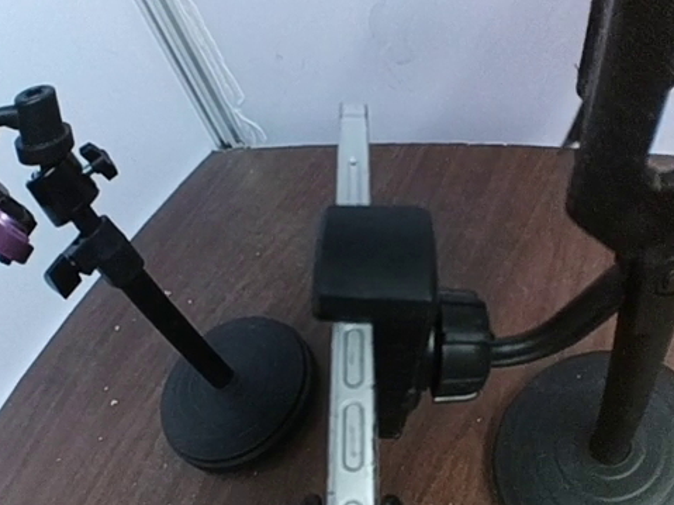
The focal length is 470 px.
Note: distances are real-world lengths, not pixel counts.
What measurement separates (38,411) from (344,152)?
403 mm

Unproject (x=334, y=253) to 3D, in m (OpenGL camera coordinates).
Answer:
(-0.001, 0.000, -0.086)

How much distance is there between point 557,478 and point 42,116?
269mm

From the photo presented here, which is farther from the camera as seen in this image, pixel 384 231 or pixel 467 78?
pixel 467 78

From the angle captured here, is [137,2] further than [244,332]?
Yes

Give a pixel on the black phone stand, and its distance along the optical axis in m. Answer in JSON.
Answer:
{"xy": [373, 260], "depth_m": 0.084}

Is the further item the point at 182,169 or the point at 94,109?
the point at 182,169

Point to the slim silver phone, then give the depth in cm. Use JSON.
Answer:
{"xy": [351, 386], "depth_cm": 7.6}

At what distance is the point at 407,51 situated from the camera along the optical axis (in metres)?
0.442

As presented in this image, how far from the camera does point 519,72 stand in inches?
15.72

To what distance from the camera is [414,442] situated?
0.234m

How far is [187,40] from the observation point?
54.4 centimetres

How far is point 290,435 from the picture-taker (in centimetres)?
25.8

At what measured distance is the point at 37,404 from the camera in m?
0.364

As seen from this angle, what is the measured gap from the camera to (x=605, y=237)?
0.216ft

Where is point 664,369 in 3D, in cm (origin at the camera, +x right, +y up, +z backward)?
(16.3, -5.6, -19.2)

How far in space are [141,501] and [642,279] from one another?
30.1cm

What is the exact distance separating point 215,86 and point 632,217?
60.6 cm

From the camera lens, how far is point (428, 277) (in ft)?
0.269
